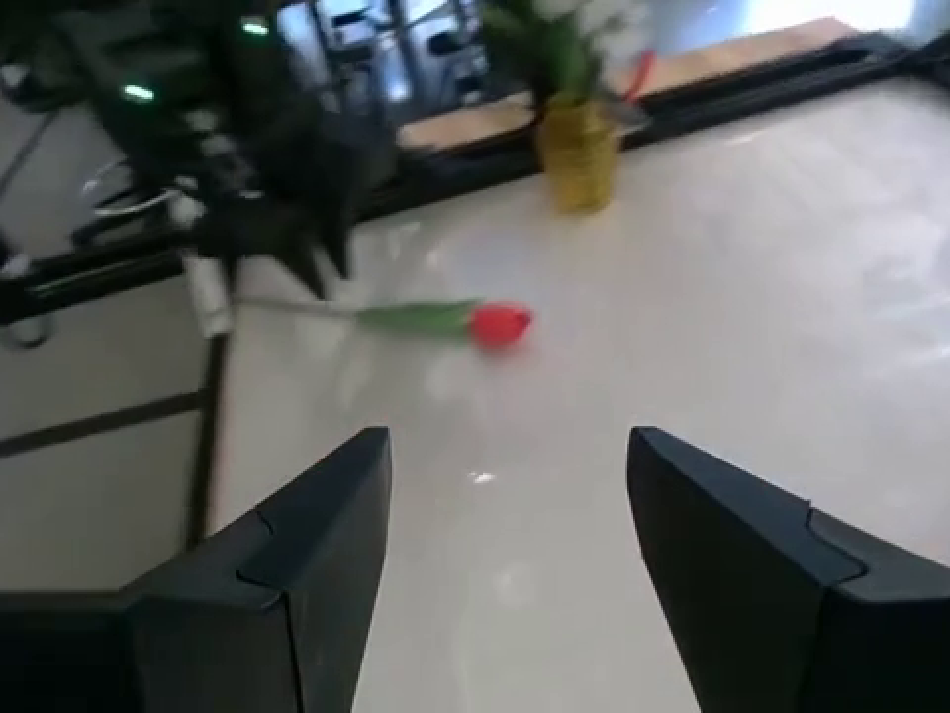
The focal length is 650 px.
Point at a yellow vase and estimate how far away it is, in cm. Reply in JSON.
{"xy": [578, 147], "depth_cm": 57.4}
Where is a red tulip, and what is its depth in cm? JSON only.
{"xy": [499, 317], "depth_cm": 49.5}
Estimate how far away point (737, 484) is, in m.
0.082
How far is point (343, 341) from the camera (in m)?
0.546
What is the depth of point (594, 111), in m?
0.571
